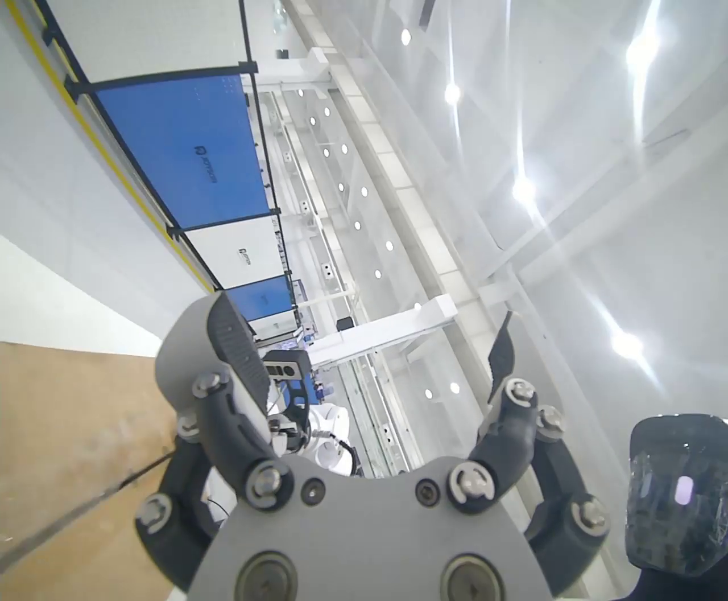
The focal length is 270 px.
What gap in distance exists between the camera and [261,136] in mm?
2245

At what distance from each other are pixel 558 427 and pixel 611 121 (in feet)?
14.833

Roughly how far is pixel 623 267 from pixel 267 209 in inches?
168.76

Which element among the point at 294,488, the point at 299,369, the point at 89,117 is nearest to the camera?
the point at 294,488

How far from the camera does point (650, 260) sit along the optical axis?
293.5cm

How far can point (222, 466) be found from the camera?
65 millimetres

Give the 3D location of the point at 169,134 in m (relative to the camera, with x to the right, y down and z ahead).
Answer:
(-1.521, -1.244, 1.934)

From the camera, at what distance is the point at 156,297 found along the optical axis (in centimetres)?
216.0

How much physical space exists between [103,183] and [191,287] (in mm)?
1431

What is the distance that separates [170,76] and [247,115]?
0.523 metres

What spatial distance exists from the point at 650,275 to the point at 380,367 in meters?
5.606

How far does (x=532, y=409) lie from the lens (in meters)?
0.075

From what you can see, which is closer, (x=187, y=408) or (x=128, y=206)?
(x=187, y=408)

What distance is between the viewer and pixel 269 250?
11.533 feet

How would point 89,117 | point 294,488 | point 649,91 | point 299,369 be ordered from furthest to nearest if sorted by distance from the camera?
point 649,91 > point 89,117 > point 299,369 > point 294,488

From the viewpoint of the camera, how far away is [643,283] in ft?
10.008

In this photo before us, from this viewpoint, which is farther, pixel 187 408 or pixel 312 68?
pixel 312 68

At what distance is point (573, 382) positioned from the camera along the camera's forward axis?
4.013m

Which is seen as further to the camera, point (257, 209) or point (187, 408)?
point (257, 209)

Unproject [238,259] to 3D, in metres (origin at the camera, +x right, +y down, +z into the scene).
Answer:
(-1.726, -0.530, 3.464)

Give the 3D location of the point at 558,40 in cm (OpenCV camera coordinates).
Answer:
(233.9, -326.9, 306.9)

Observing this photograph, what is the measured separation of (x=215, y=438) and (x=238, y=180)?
2.947 metres

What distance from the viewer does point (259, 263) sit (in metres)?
3.694
